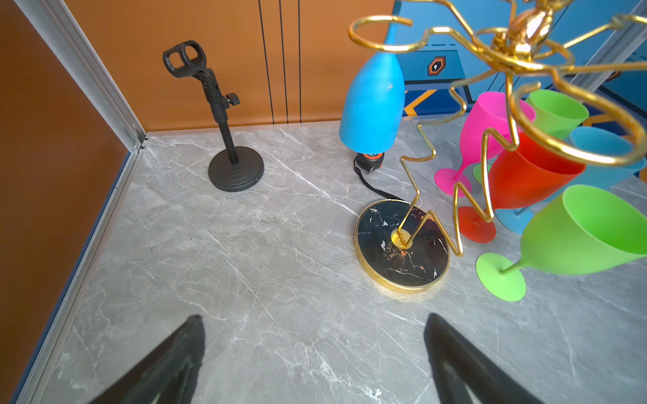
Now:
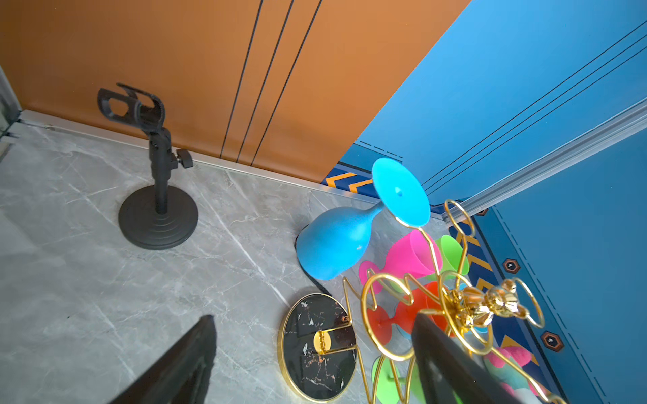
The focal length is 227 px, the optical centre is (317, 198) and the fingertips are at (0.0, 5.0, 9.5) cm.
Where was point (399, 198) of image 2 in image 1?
out of view
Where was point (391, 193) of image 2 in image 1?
out of view
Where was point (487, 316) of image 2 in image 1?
[540, 28]
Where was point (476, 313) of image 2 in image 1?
[526, 34]
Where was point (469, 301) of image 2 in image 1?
[515, 30]
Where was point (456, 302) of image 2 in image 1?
[502, 44]
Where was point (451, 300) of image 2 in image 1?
[496, 48]
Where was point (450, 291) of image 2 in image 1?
[492, 40]
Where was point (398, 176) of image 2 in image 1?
out of view
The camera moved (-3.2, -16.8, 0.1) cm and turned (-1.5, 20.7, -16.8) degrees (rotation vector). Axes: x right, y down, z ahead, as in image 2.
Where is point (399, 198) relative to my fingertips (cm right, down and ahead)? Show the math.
Match in image 1: out of view, so can't triangulate
Estimated depth ≈ 22.2 cm
Right of the camera = (x - centre x) * depth / focal length = (399 - 317) * 22.2 / 227 = 8.0 cm
Down from the camera = (y - centre y) * depth / focal length = (198 - 198) * 22.2 / 227 = 0.0 cm
From the fingertips = (right, down, depth) - fingertips = (8.0, 0.0, 22.2) - (0.0, 5.0, 9.5) = (8.0, -5.0, 12.7) cm
Between the fingers? no
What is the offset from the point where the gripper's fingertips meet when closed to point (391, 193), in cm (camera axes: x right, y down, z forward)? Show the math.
Match in image 1: out of view, so can't triangulate
Estimated depth ≈ 21.8 cm
Right of the camera = (x - centre x) * depth / focal length = (391 - 317) * 21.8 / 227 = 7.1 cm
Down from the camera = (y - centre y) * depth / focal length = (193 - 198) * 21.8 / 227 = -0.5 cm
From the fingertips = (right, down, depth) - fingertips = (7.1, -0.5, 21.8) - (0.0, 5.0, 9.5) = (7.1, -5.5, 12.3) cm
Between the fingers? no
